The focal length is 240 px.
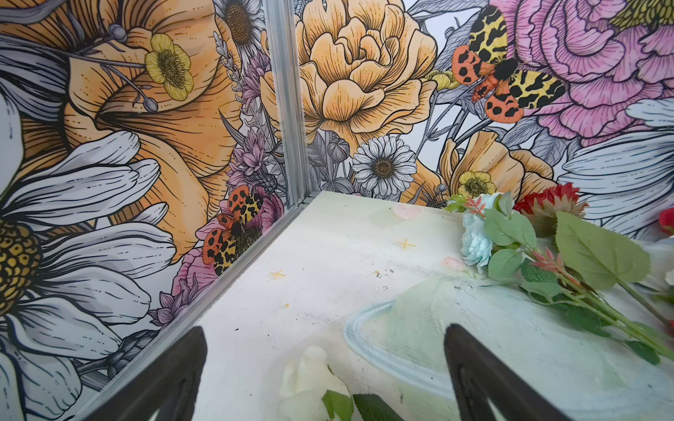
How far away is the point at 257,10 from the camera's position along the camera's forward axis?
1.252ft

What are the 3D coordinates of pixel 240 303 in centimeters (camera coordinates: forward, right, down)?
(29.9, -11.9, 10.7)

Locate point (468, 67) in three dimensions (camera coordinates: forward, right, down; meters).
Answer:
(0.357, 0.192, -0.197)

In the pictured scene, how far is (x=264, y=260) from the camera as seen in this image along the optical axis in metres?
0.36

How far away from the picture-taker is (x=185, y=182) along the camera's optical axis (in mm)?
317

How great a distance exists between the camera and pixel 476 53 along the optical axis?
0.35 metres

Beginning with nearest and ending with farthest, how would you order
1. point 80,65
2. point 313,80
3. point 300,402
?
1. point 300,402
2. point 80,65
3. point 313,80

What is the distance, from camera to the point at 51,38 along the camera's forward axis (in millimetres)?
186

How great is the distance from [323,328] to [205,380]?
0.390 feet

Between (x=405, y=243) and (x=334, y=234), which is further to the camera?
(x=334, y=234)

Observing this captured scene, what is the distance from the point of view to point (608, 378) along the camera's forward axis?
22.2cm

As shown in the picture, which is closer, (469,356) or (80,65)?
(469,356)

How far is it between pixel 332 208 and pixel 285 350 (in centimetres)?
26.8

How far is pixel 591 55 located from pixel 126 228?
58.8 centimetres

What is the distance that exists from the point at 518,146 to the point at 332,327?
14.60 inches

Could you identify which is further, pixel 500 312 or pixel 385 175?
pixel 385 175

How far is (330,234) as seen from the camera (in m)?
0.41

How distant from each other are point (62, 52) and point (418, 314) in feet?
1.33

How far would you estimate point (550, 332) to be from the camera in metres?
0.25

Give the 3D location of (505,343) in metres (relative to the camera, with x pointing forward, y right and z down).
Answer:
(0.247, 0.163, 0.121)

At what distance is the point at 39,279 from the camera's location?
20.5cm

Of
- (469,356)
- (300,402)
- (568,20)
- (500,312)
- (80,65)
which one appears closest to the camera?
(469,356)

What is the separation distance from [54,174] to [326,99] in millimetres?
384
